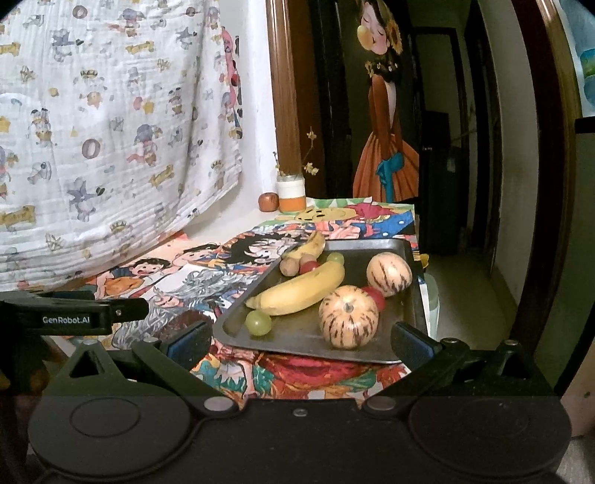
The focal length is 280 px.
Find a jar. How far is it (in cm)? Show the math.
Location: (290, 185)
Edges: (290, 175), (292, 211)
Span in the image = √((292 − 290)² + (211 − 175)²) = 36 px
Physical span ≈ 10.6 cm
Depth = focal length × physical span ÷ span in the image = 280 × 10.6 ÷ 36 = 82.4 cm
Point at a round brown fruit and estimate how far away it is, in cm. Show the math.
Location: (389, 274)
Edges: (372, 257), (404, 289)
Span in the image = √((404 − 372)² + (289 − 257)²) = 45 px
Physical span ≈ 4.9 cm
Depth = focal length × physical span ÷ span in the image = 280 × 4.9 ÷ 45 = 30.5 cm
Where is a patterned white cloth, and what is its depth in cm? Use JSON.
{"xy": [121, 131], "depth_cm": 38.2}
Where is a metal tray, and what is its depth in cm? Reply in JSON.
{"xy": [296, 333], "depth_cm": 26.5}
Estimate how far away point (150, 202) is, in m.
0.476
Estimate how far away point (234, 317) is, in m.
0.288
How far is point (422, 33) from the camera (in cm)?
175.6
